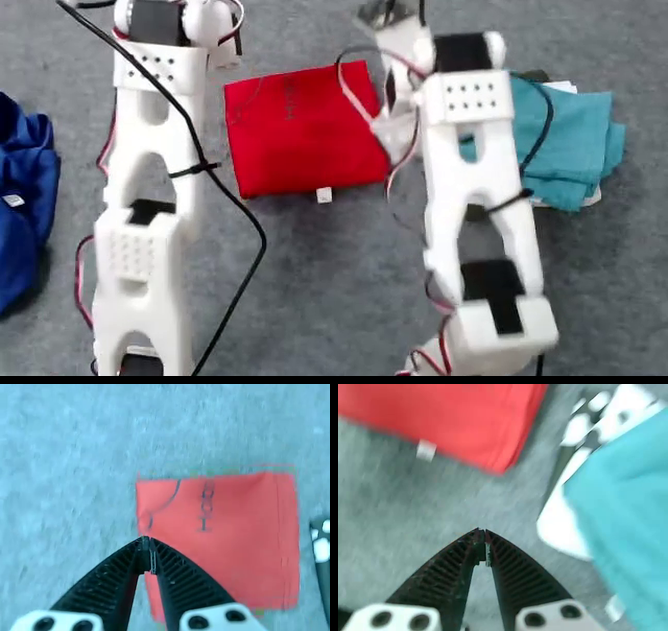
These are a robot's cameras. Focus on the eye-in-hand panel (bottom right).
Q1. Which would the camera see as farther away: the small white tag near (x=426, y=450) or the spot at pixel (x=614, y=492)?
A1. small white tag near (x=426, y=450)

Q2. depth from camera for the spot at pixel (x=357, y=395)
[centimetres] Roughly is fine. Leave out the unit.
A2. 18

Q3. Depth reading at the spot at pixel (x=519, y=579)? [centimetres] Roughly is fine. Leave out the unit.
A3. 10

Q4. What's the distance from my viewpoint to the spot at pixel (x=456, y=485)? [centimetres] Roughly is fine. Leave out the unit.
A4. 22

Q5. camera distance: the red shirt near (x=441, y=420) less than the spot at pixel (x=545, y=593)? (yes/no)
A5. no

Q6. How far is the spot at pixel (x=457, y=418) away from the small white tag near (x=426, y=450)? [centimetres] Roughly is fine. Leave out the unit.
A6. 4

